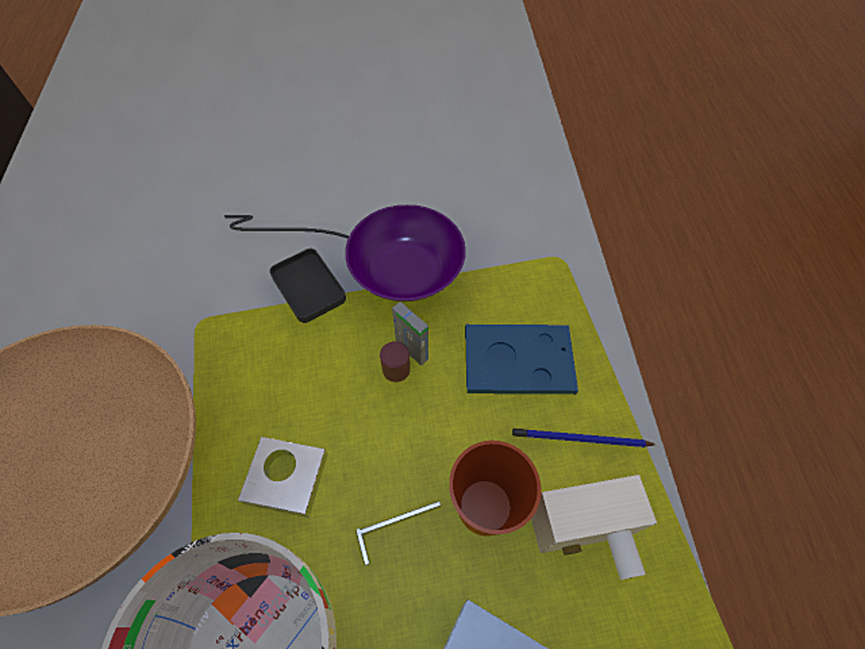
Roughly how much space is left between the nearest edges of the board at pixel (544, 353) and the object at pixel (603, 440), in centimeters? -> 3.9 cm
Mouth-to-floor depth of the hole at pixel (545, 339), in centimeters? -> 0.4 cm
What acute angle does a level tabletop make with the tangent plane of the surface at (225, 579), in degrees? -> 70°
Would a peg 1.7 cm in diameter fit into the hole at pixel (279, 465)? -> yep
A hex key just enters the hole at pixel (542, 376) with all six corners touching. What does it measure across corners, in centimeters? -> 2.0 cm
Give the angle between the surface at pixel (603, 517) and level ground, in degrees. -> 0°
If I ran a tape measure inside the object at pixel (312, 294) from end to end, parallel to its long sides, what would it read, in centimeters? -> 8.4 cm
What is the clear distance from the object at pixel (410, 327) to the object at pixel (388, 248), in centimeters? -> 2.4 cm
